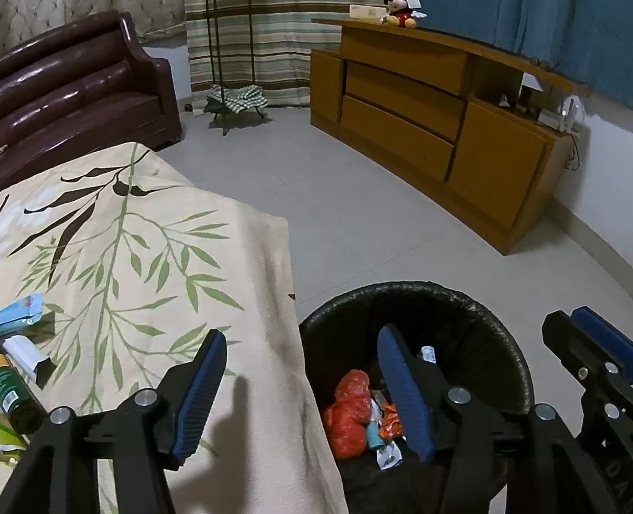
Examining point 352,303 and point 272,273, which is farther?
point 352,303

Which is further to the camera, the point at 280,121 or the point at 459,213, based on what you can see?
the point at 280,121

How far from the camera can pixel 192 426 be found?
72 millimetres

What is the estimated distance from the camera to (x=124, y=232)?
207 mm

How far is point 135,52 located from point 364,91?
1.464 metres

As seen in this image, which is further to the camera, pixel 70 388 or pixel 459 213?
pixel 459 213

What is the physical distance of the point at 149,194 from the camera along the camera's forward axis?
9.89 inches

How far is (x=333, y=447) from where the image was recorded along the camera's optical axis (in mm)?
281

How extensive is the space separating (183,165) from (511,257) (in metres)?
1.574

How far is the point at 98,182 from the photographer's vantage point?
28.9 centimetres

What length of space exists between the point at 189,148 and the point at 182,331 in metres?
1.732

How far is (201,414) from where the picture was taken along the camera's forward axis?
0.080 meters

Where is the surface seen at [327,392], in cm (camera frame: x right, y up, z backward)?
(1.3, -14.8, -32.0)

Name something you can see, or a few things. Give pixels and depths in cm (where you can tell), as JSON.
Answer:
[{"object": "flowered bedspread", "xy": [118, 246], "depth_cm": 19.5}, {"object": "red bag", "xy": [348, 412], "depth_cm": 30.0}, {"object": "blue packet", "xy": [3, 320]}, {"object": "black bin", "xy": [475, 322], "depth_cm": 29.0}, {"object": "dark green bottle", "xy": [8, 386]}]

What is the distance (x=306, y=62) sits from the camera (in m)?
1.805

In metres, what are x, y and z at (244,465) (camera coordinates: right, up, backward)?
(-0.028, -0.085, -0.105)

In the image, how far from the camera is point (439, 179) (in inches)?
46.63

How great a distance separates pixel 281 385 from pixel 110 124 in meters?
1.709
